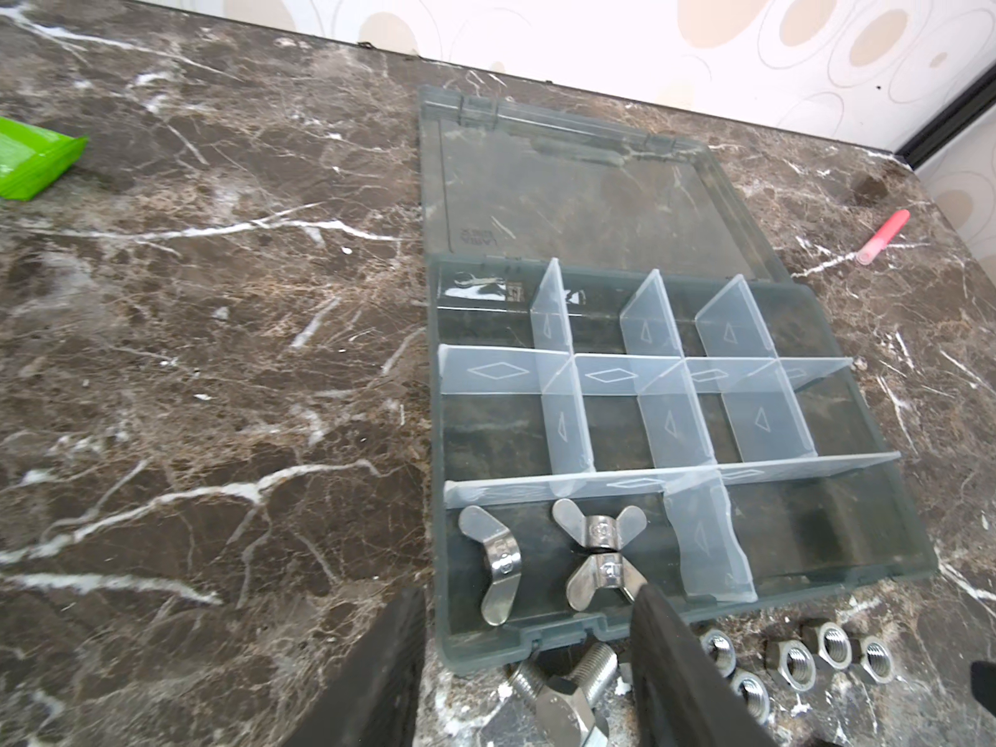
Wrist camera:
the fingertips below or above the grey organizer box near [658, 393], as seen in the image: below
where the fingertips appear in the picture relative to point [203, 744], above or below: above
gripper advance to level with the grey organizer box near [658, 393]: 176 mm
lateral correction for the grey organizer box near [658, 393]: right
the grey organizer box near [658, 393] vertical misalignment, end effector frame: down 46 mm
